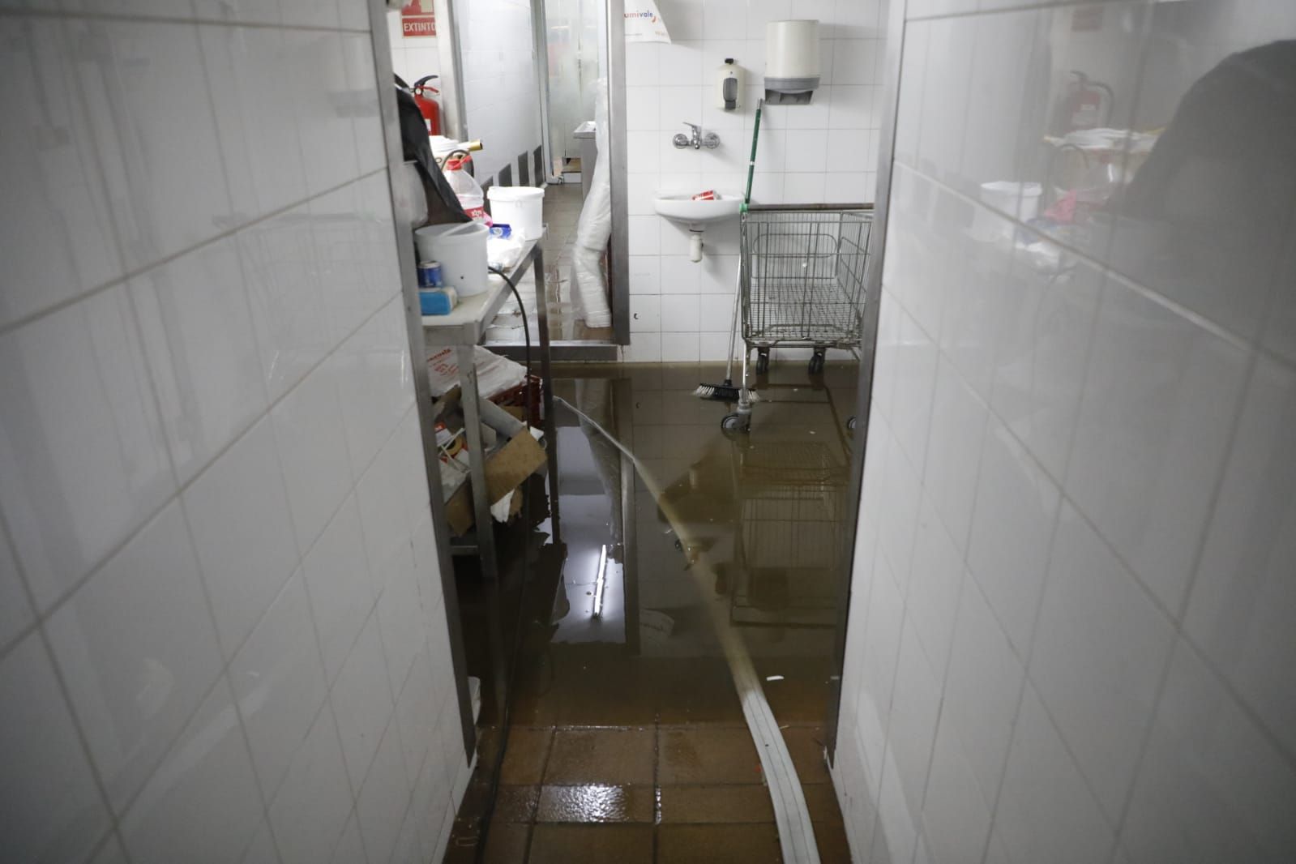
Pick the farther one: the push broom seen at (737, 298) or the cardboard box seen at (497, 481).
The push broom lies farther out.
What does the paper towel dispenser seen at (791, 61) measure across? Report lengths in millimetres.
That'd be about 209 mm.
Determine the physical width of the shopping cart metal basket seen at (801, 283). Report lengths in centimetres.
It measures about 54.3 cm.
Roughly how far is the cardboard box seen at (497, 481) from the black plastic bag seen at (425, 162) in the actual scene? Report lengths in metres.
Straight line: 0.995 m.
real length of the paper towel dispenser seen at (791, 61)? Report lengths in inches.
12.8 in, roughly.
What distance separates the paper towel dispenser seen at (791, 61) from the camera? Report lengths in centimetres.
Approximately 436.2 cm.
